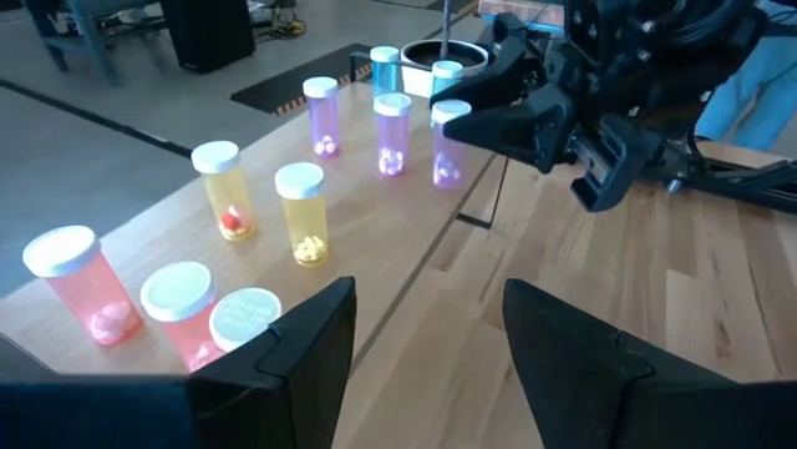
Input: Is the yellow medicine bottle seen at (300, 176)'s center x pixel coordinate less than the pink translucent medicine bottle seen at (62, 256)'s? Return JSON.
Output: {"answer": "no"}
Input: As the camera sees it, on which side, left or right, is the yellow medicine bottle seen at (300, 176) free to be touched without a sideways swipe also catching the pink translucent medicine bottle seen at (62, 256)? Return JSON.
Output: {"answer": "right"}
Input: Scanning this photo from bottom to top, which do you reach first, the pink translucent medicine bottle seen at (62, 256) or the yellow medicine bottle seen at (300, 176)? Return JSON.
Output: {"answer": "the pink translucent medicine bottle"}
